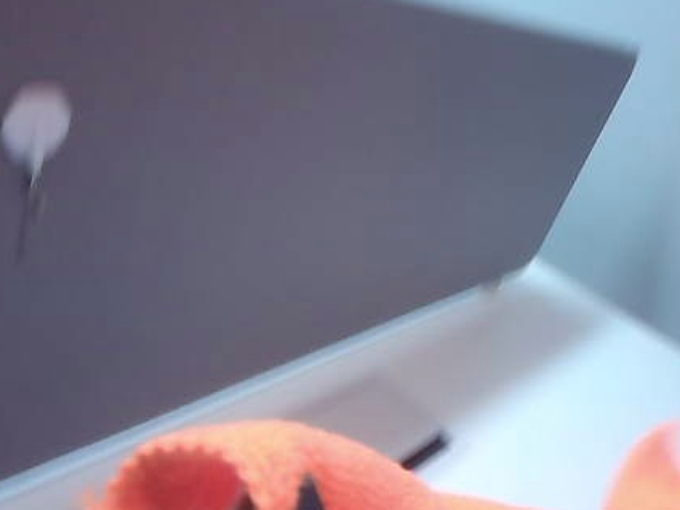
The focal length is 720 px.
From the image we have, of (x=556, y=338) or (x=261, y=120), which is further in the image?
(x=556, y=338)

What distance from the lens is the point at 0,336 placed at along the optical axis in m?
0.378

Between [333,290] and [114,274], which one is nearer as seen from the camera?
[114,274]

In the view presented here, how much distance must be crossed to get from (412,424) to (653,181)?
0.768 metres

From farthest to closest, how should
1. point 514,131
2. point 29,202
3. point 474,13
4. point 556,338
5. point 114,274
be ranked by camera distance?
point 556,338
point 514,131
point 474,13
point 114,274
point 29,202

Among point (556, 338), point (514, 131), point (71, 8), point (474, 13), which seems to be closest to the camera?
point (71, 8)

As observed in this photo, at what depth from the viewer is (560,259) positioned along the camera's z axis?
53.05 inches

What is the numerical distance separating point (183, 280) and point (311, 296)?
0.157m

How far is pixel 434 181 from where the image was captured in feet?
2.123

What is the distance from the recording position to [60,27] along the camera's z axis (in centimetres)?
30.4

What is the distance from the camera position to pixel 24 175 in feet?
1.092

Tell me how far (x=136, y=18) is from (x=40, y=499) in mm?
309

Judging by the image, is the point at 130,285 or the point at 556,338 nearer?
the point at 130,285

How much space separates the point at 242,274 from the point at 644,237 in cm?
94.2

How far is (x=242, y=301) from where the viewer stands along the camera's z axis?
0.525 metres

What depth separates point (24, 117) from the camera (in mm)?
316

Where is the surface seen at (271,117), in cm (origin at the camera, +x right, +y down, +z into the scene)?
(-4.2, -8.3, 43.5)

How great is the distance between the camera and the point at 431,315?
0.853m

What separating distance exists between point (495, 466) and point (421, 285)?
0.646ft

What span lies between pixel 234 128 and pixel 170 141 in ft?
0.145

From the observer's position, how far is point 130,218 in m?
0.396

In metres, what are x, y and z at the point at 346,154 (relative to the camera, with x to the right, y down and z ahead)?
(0.005, -0.072, 0.517)

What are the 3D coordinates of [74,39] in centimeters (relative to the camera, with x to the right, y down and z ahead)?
(-11.5, -9.3, 31.2)
